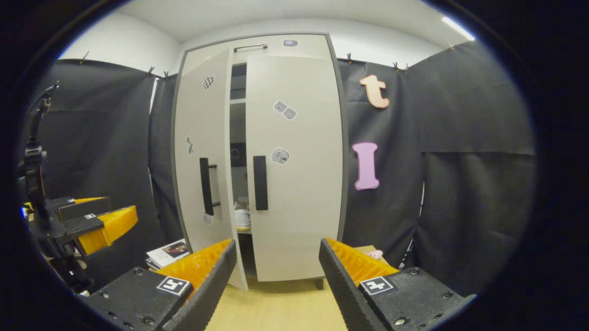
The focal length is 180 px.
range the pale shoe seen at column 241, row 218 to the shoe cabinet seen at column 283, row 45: 65.6 centimeters.
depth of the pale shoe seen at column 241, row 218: 48.9 centimeters.
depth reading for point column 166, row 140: 90.8 centimeters.
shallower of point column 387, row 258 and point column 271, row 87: Point column 271, row 87.
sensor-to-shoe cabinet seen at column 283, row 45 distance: 45.1 centimeters.
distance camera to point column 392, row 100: 98.9 centimeters.
